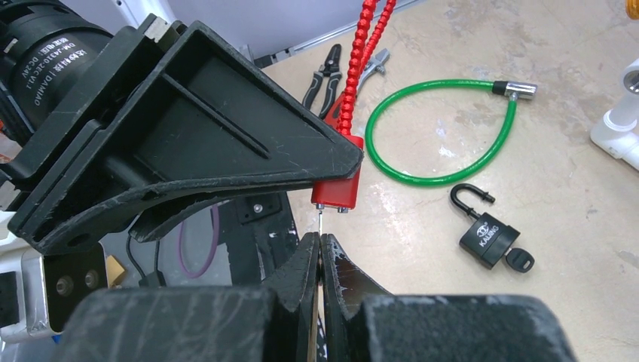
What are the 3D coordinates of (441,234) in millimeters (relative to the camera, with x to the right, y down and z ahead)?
(154, 65, 437)

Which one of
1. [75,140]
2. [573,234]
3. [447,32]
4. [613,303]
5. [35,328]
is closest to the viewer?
[75,140]

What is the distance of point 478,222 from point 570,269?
0.115 meters

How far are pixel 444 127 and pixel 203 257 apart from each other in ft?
1.380

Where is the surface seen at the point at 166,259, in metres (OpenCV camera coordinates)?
(-0.251, 0.116, 0.513)

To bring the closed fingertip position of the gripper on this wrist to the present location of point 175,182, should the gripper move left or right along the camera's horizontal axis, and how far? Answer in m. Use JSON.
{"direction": "left", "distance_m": 0.053}

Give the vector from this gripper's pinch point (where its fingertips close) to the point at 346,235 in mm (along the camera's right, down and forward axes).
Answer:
(31, 45, 320)

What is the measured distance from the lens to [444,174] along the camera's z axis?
471mm

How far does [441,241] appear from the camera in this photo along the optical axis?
433 millimetres

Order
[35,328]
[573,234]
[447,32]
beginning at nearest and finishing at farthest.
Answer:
1. [35,328]
2. [573,234]
3. [447,32]

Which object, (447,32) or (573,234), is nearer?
(573,234)

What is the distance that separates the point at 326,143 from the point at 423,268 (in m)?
0.344

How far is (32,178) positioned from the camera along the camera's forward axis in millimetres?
116

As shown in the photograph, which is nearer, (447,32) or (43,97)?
(43,97)

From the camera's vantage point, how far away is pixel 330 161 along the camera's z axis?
0.128 meters

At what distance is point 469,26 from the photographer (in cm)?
57.7

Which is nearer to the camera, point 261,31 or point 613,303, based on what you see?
point 613,303

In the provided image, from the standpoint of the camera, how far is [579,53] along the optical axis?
0.503 m

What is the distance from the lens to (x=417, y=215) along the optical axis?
455 millimetres

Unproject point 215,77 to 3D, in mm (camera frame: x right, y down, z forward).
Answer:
(-44, -43, 130)

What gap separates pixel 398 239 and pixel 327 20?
0.497 meters

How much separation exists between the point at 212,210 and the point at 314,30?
441 millimetres

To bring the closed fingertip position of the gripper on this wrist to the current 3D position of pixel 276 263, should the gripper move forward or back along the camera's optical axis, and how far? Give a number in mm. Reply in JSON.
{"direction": "forward", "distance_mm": 322}

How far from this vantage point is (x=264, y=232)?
495mm

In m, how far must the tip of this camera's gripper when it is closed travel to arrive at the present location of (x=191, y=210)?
0.075

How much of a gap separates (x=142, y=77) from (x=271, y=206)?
1.259ft

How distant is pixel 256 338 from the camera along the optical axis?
31 millimetres
